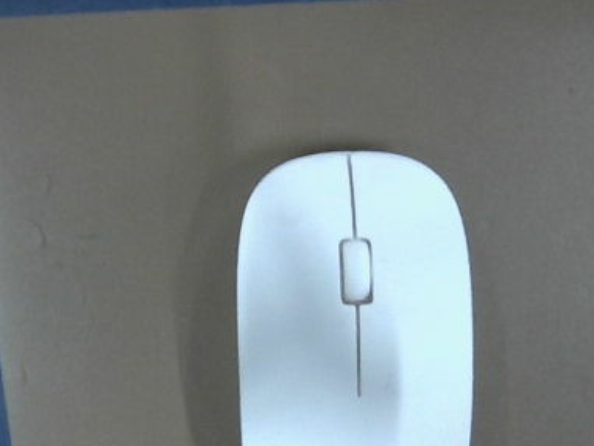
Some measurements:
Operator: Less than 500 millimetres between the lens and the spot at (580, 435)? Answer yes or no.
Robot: Yes
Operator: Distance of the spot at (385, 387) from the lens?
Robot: Around 178 millimetres
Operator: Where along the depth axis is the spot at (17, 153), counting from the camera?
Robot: Around 183 millimetres
